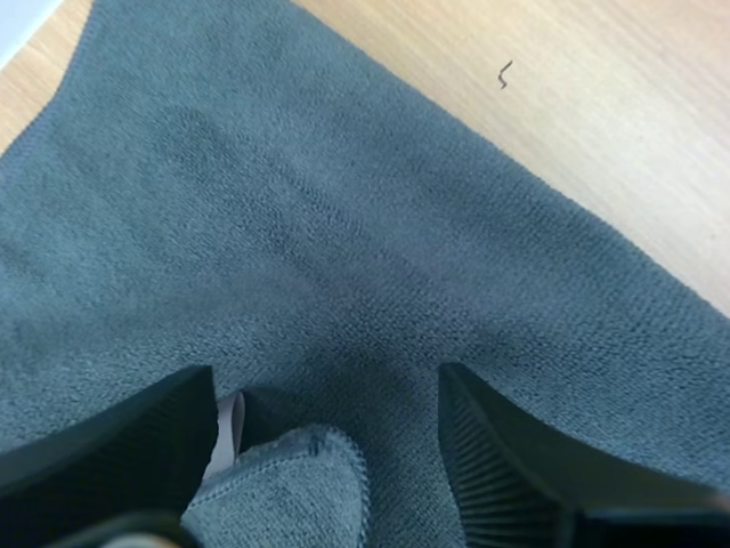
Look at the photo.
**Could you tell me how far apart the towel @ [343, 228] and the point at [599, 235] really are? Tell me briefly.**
About 80 millimeters apart.

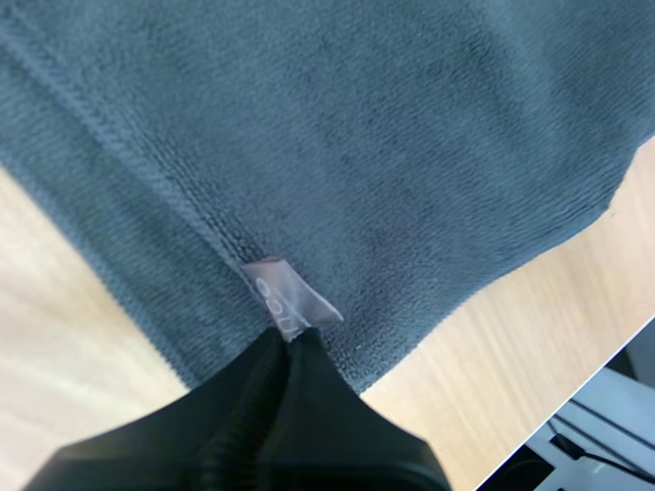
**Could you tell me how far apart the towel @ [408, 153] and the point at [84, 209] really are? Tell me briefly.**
About 105 millimeters apart.

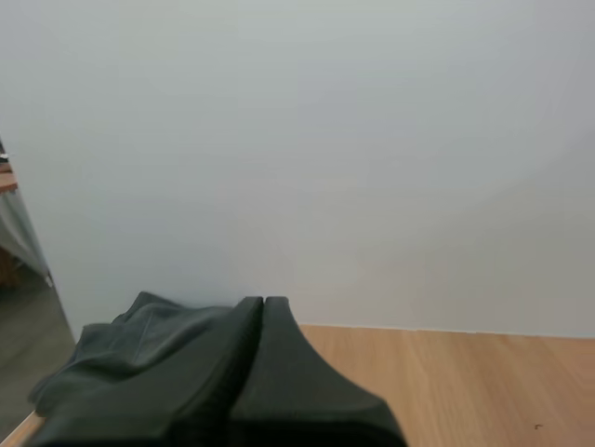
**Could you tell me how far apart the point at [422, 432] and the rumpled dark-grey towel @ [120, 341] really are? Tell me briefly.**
About 392 millimeters apart.

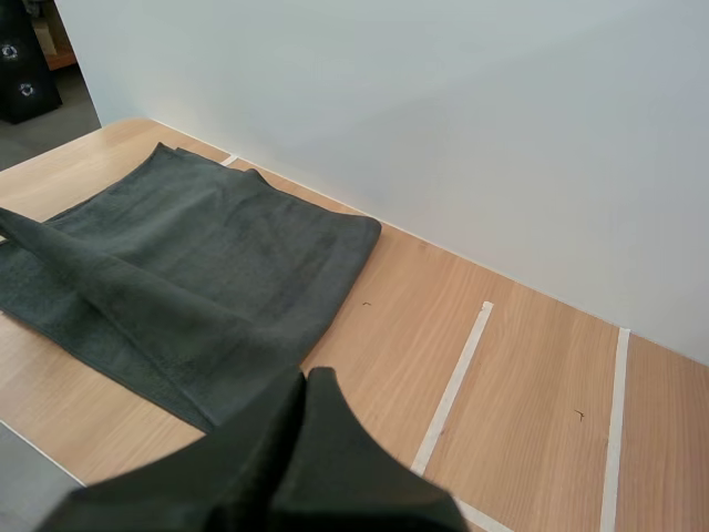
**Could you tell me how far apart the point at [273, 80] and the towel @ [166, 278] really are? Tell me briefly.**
About 288 millimeters apart.

